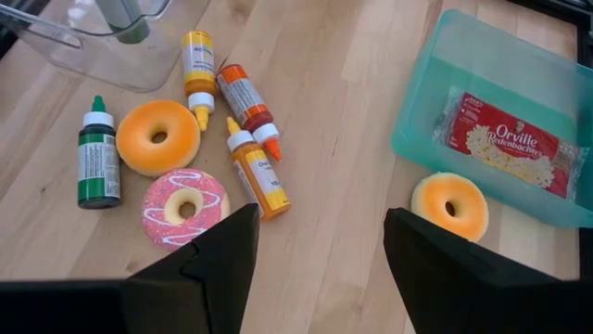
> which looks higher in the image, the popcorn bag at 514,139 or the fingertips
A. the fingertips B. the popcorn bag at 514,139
B
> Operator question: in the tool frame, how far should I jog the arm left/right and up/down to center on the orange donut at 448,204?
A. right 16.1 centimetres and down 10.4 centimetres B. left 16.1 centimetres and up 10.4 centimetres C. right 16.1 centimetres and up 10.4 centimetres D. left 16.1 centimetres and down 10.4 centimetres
A
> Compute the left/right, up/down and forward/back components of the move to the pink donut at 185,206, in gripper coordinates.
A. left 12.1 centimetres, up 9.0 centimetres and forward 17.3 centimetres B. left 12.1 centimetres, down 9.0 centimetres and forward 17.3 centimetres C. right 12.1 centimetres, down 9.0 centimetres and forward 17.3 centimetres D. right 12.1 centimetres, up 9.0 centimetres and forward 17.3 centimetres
B
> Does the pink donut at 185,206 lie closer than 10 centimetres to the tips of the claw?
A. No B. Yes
A
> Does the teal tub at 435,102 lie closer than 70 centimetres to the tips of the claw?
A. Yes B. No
A
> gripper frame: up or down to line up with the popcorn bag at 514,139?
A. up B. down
B
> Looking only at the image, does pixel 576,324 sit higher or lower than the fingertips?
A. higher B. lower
B
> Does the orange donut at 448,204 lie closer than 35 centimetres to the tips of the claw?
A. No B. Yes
B
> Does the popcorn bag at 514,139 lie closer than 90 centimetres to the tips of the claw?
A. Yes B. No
A
